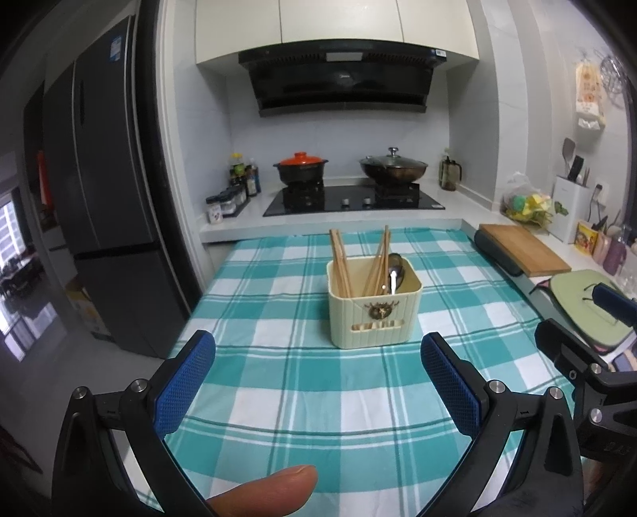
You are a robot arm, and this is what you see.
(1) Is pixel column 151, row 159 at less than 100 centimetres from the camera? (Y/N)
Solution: Y
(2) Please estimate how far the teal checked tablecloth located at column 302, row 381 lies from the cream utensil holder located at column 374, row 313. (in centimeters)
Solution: Roughly 16.7 centimetres
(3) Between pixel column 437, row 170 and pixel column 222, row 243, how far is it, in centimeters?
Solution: Roughly 123.3 centimetres
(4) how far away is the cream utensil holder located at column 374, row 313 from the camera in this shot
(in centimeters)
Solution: Roughly 39.0 centimetres
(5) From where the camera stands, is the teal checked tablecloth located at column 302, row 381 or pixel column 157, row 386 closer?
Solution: Pixel column 157, row 386
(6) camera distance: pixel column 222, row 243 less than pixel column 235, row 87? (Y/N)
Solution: Y
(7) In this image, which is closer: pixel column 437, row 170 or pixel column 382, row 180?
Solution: Pixel column 382, row 180
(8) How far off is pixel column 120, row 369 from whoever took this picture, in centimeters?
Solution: Roughly 114.5 centimetres
